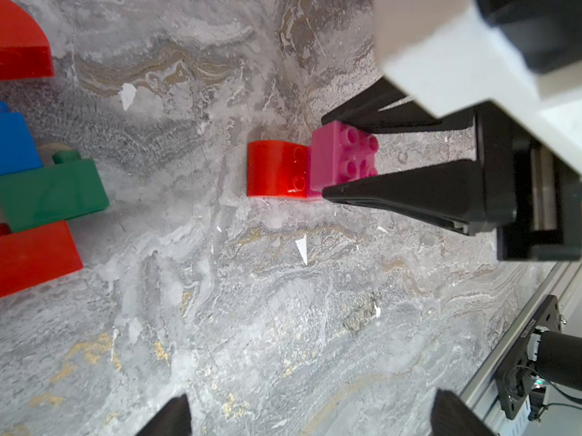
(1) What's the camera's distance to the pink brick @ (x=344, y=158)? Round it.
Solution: 7 inches
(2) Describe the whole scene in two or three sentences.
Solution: A black and white robotic gripper reaches over a grey marbled surface, with a pink toy brick between its fingers and a red curved brick right beside it. More toy bricks in red, blue and green sit along the left edge. A metallic edge and some dark equipment with cables are visible at the lower right.
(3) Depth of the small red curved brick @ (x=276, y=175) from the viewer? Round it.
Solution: 7 inches
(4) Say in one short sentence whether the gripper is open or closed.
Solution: The gripper is partly open, with its fingers around a pink brick.
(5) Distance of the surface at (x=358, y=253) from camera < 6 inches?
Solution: nope
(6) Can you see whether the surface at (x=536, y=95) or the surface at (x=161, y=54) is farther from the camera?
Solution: the surface at (x=161, y=54)
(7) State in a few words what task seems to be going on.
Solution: Picking up or assembling toy bricks
